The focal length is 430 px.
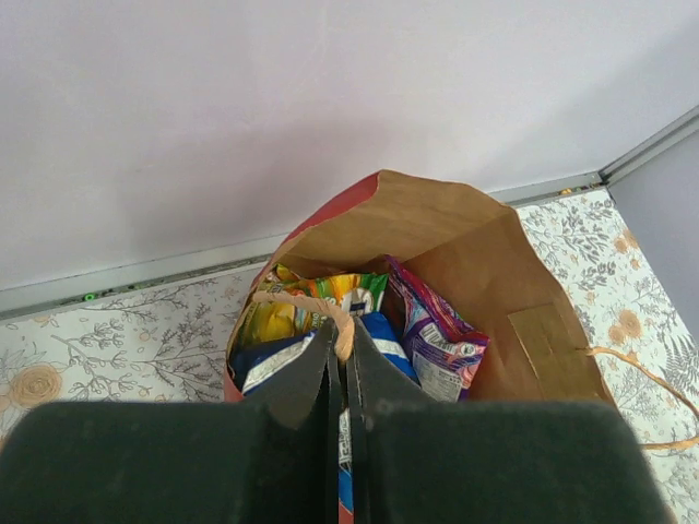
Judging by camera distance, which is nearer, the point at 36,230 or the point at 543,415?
the point at 543,415

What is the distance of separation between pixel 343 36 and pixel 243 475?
273mm

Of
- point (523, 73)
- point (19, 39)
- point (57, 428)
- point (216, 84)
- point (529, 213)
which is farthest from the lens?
point (529, 213)

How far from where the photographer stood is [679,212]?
2.360 ft

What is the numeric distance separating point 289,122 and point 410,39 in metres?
0.10

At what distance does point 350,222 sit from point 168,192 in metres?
0.15

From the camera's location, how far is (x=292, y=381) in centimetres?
8.6

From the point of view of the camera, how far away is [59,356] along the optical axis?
39.2 cm

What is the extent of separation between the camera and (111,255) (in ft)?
1.37

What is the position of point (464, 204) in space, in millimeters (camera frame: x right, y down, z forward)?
(93, -53, 352)

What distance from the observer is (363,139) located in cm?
37.8

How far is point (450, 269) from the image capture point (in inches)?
17.15

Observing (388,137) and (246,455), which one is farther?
(388,137)

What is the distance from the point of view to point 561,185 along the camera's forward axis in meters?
0.74

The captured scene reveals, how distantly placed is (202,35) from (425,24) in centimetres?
14.0

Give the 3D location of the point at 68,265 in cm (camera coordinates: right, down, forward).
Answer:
(-27.7, -0.2, 40.9)

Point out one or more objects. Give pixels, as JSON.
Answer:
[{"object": "blue packet", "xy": [393, 338]}]

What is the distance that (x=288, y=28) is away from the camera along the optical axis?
0.23 metres
